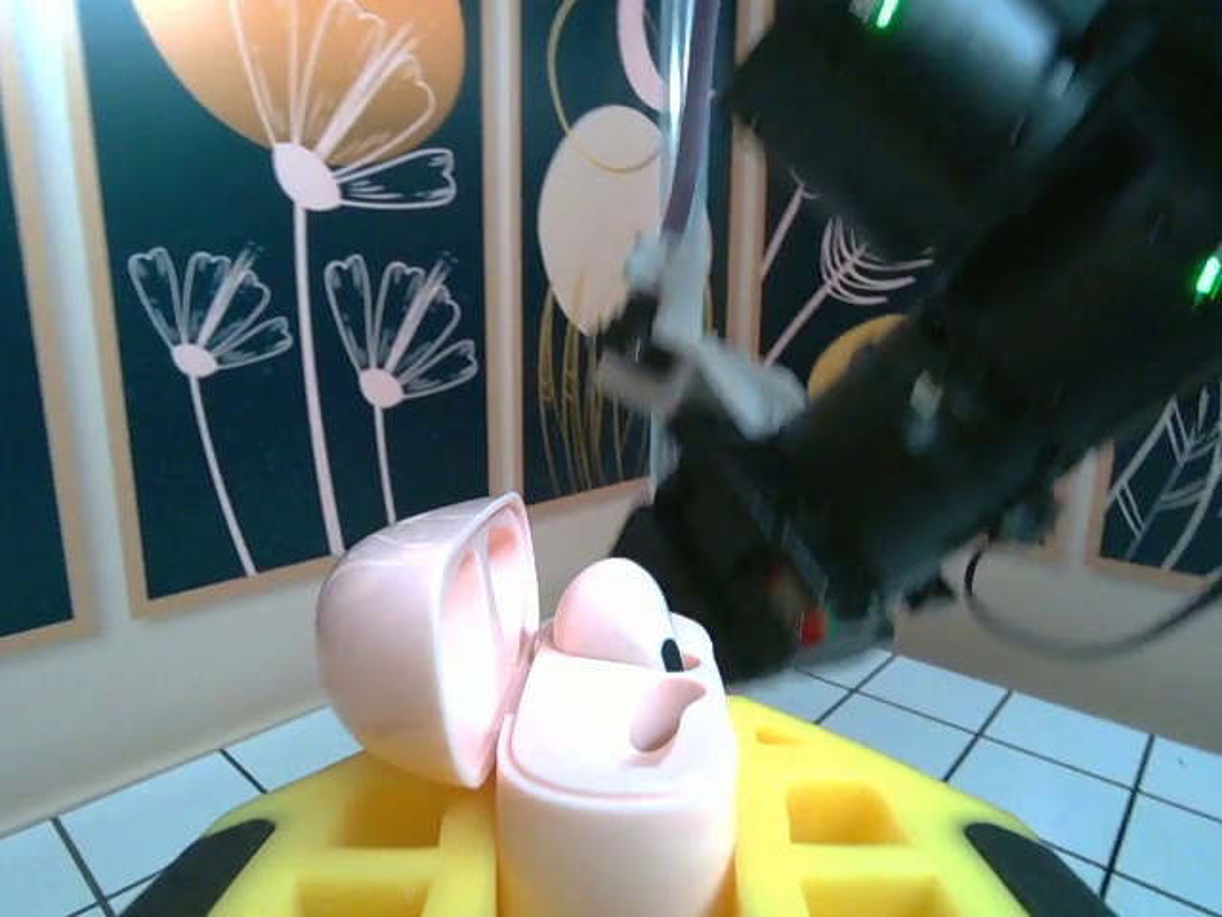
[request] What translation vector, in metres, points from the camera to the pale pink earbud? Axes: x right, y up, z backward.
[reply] (0.001, -0.016, -0.077)
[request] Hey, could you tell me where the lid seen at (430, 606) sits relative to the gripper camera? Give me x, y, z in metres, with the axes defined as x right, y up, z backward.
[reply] (-0.014, -0.012, -0.061)
